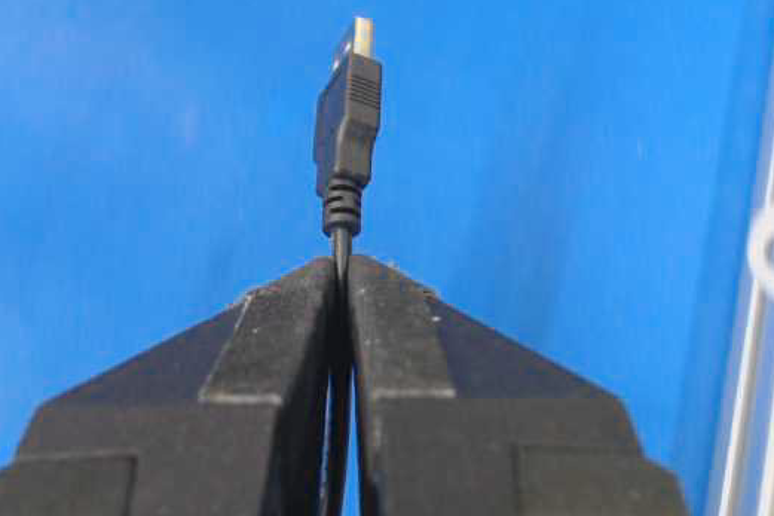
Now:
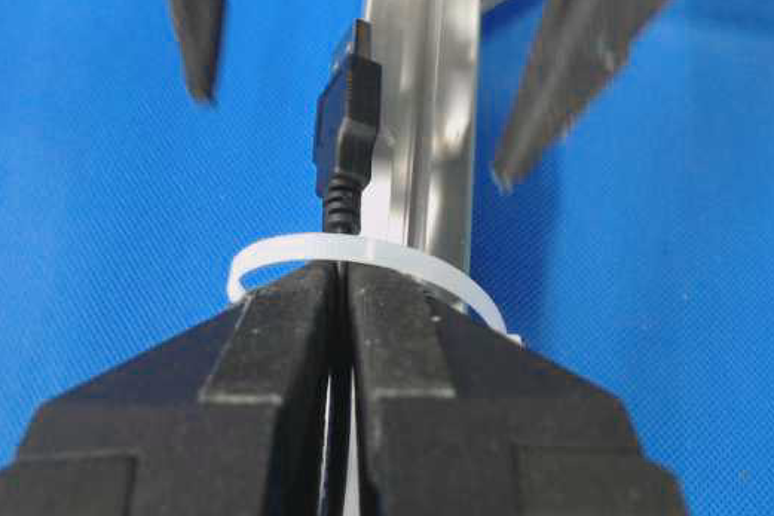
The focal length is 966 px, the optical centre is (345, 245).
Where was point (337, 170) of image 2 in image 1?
moved
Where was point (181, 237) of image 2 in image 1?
[601, 181]
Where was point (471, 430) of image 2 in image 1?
on the gripper
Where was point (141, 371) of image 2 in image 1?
on the gripper
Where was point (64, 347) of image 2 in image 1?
[490, 266]
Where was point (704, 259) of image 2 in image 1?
out of view
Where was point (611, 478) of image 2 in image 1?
on the gripper
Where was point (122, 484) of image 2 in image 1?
on the gripper
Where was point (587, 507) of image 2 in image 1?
on the gripper
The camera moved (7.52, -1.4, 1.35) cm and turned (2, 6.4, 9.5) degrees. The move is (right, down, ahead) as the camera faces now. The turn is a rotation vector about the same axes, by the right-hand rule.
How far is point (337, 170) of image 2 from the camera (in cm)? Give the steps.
Same point in image 1: it moved, so can't triangulate
Depth ≈ 16.1 cm
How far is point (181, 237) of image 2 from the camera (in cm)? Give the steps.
Same point in image 1: (601, 181)
Lens distortion: small
Corrected for the turn = (601, 181) rotated by (-2, -6.4, -9.5) degrees = (478, 184)
Shift in x = 478 − 181 = 297 px
Pixels from centre = 478 − 345 = 133 px
Depth = (focal length × move right − pixels from centre × move ahead) / shift = (966 × 7.52 − 133 × 1.35) / 297 = (7264.32 − 179.55) / 297 = 7084.77 / 297 = 23.9 cm
